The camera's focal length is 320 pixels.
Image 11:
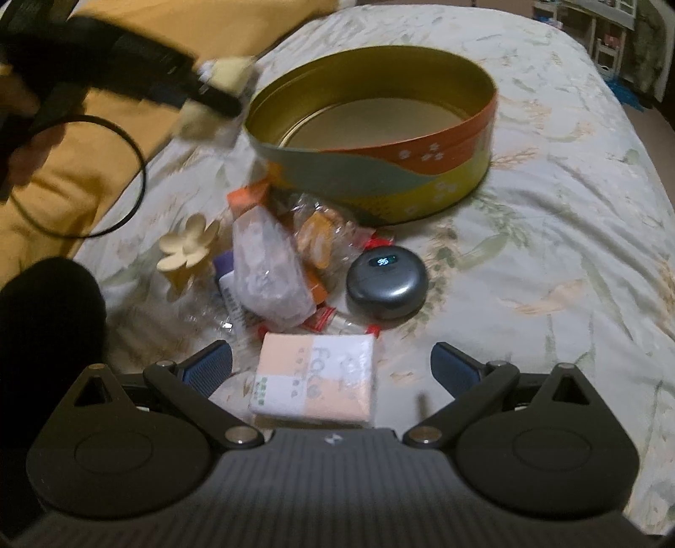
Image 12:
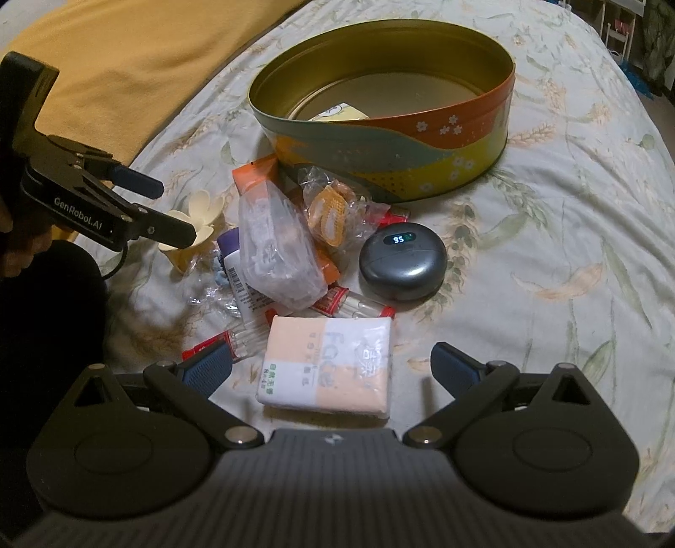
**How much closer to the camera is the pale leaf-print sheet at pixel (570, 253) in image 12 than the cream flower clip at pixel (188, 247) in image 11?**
7.8 centimeters.

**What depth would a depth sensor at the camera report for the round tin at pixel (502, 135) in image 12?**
Approx. 23.1 centimeters.

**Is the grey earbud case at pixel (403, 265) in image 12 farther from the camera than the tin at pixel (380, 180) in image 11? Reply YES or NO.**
NO.

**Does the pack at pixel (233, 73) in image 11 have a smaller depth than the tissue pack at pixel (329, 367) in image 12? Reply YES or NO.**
NO.

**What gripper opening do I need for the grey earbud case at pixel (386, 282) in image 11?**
Approx. 5.8 centimeters.

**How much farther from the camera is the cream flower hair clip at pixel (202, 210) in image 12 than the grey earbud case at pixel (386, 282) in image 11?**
4.9 centimeters.

